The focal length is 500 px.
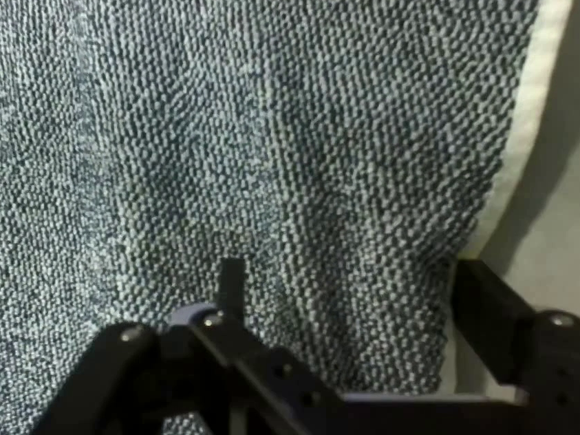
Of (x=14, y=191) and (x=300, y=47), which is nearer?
(x=300, y=47)

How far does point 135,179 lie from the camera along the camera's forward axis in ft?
0.619

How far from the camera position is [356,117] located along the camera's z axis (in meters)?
0.176

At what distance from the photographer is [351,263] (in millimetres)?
170

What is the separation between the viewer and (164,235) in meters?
0.187

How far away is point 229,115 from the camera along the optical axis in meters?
0.189

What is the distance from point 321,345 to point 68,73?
15.6cm

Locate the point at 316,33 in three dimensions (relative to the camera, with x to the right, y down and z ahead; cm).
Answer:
(1.0, -6.7, 18.5)

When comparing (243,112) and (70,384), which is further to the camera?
(243,112)

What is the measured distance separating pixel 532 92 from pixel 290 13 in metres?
0.088

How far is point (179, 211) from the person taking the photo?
18.8 cm

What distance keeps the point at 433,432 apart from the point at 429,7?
13.9 centimetres

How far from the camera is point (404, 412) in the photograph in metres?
0.093

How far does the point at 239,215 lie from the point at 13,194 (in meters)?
0.103

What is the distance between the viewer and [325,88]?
18.1cm

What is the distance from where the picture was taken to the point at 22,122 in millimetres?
213

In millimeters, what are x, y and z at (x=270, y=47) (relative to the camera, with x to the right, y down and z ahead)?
(-8, -63, 188)

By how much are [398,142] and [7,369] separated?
179 millimetres

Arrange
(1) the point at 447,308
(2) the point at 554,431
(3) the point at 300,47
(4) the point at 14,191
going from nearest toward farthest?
(2) the point at 554,431 → (1) the point at 447,308 → (3) the point at 300,47 → (4) the point at 14,191

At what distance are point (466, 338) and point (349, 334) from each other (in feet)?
0.118

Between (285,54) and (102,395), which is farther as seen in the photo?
(285,54)

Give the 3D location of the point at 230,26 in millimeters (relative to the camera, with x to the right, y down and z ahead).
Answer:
(-23, -73, 194)

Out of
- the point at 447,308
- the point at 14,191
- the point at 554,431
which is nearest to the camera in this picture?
the point at 554,431
